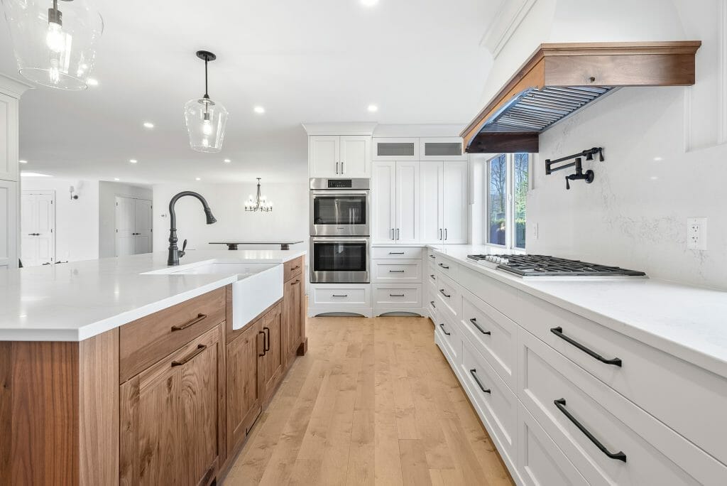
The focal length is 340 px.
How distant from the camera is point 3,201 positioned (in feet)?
9.68

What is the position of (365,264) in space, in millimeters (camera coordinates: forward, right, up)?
(4266, 22, -272)

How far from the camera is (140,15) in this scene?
6.90 ft

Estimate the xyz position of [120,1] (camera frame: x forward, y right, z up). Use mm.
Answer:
(1960, -1401, 1393)

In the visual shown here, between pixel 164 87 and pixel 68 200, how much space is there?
329 inches

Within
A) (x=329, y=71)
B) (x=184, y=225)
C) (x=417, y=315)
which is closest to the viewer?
(x=329, y=71)

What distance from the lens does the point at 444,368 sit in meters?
2.68

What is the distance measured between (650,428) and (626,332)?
19 cm

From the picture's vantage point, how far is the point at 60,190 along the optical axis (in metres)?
9.02

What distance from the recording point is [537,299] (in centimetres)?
121

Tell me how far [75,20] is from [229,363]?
4.86 feet

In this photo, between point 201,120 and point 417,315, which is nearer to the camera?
point 201,120

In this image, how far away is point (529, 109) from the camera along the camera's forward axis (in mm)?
1964

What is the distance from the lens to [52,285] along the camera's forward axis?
1185mm

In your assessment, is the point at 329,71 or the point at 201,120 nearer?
the point at 201,120

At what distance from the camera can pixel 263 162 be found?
6.94 metres

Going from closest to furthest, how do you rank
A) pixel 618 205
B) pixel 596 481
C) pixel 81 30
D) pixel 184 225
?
pixel 596 481
pixel 81 30
pixel 618 205
pixel 184 225

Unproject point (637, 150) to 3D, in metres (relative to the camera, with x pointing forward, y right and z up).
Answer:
(1.49, 1.20, 0.41)

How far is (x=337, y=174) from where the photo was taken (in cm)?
424

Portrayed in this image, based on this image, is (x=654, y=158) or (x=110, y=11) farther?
(x=110, y=11)

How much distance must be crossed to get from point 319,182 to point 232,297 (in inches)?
115

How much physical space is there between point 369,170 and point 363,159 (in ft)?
0.51

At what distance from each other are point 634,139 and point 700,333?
3.84ft
